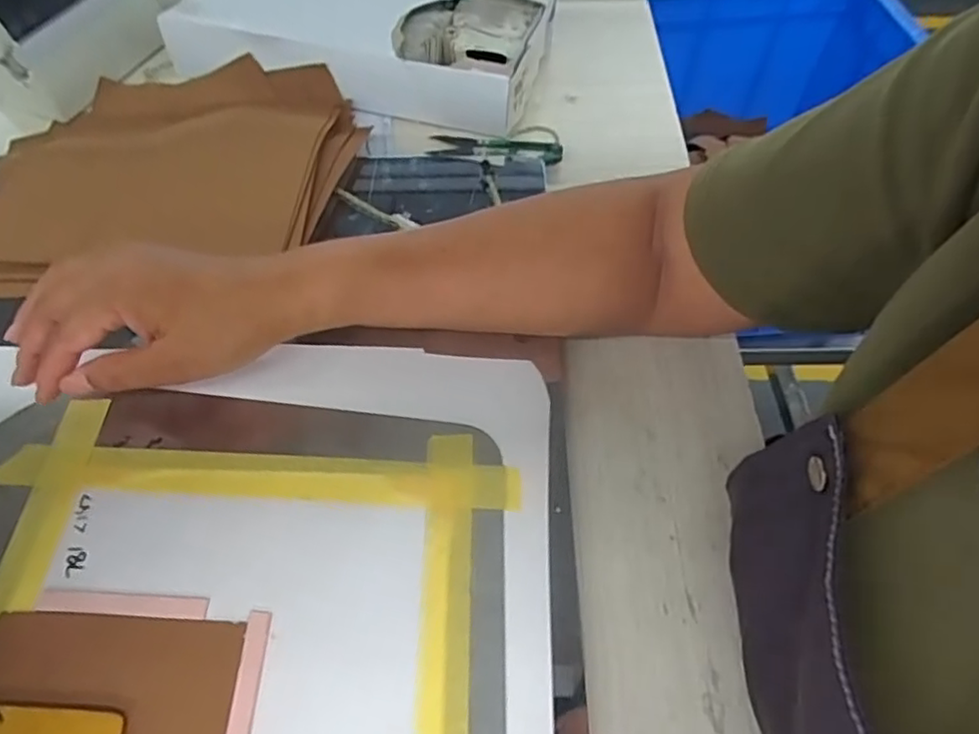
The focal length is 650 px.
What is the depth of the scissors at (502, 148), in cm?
51.0
